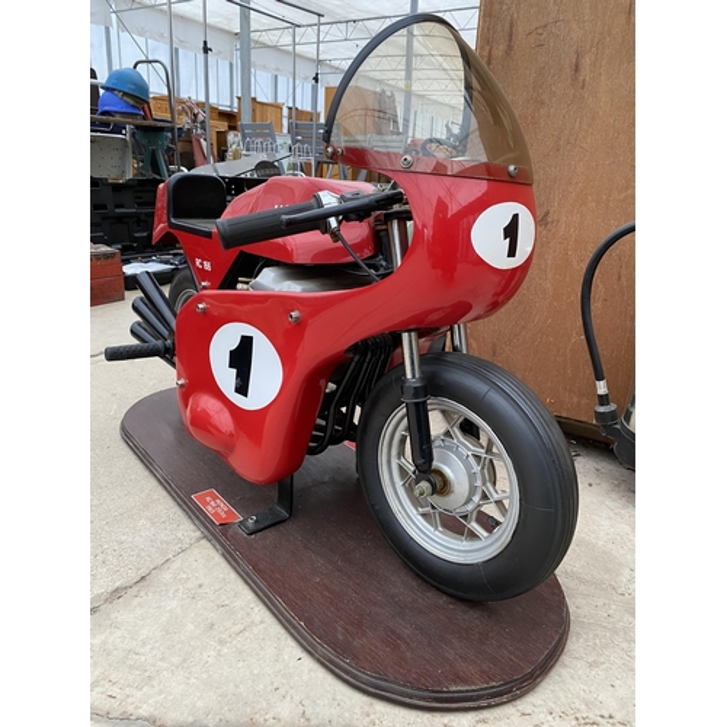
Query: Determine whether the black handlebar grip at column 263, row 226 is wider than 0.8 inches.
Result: Yes.
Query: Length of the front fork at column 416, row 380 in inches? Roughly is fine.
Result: Around 17 inches.
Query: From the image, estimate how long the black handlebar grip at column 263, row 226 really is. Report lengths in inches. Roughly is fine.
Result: Around 6 inches.
